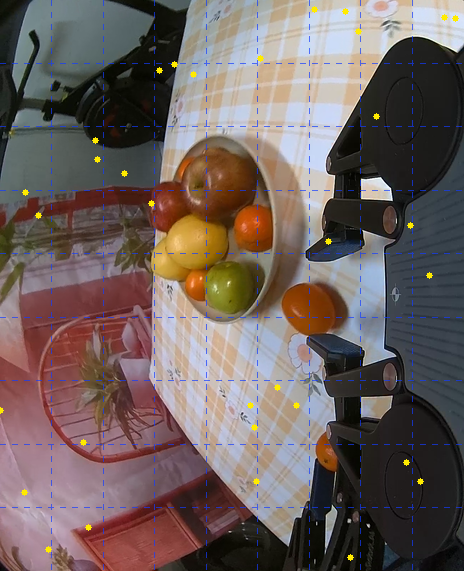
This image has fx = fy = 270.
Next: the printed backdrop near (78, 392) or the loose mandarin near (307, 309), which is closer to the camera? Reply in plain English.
The loose mandarin is nearer the lens.

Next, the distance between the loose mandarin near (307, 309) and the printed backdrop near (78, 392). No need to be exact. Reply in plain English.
Around 65 centimetres.

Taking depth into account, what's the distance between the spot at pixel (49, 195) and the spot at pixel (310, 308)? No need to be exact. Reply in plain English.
Somewhere around 99 centimetres.

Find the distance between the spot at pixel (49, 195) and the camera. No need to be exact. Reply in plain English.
The spot at pixel (49, 195) sits about 70 centimetres away.

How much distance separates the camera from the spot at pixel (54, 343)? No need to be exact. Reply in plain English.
The depth is 57 centimetres.

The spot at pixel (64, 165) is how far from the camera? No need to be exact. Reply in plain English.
It's about 100 centimetres away.

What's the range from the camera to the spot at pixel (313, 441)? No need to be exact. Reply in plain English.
That's 24 centimetres.

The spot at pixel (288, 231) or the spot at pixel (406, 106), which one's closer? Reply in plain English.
The spot at pixel (406, 106) is the nearer one.

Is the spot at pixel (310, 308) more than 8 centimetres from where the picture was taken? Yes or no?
yes

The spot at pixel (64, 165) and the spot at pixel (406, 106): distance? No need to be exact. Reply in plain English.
approx 153 centimetres

